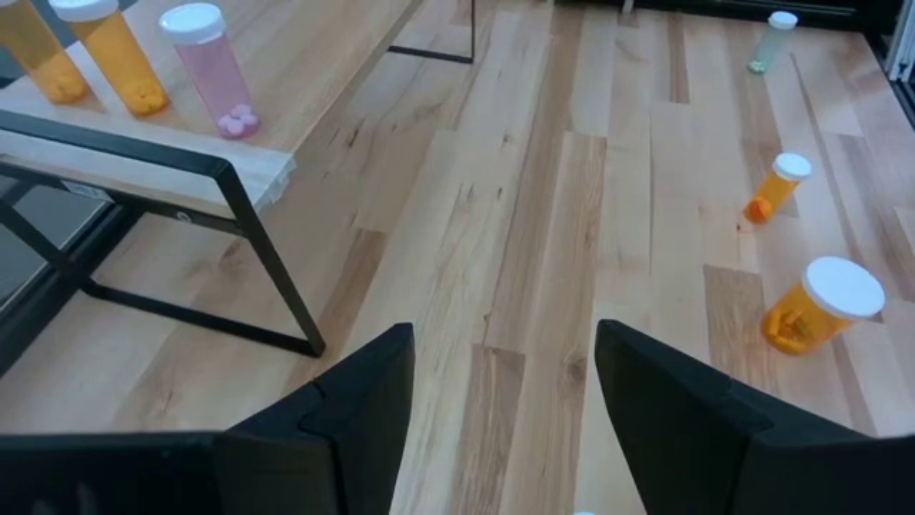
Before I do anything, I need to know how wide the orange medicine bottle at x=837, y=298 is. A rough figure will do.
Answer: 0.04 metres.
